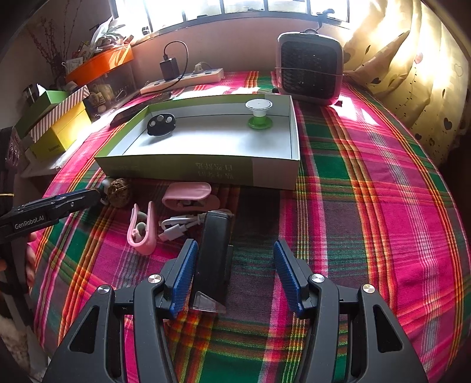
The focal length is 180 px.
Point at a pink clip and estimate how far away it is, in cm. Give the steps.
Position in the image: (182, 196)
Edge pixels: (163, 196), (217, 196)
Size in the image = 217 − 163 = 54 px
Real size ≈ 4.6 cm
Distance = focal length × real size ÷ size in the image = 180 × 4.6 ÷ 54 = 15.3 cm
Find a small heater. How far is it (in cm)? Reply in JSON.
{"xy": [309, 59], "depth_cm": 20.7}
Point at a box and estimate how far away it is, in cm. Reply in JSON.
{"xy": [211, 145], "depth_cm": 21.3}
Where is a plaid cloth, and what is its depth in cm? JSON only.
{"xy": [370, 211], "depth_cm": 13.4}
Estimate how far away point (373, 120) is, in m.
0.236
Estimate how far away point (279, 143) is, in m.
0.202
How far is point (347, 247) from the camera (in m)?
0.119
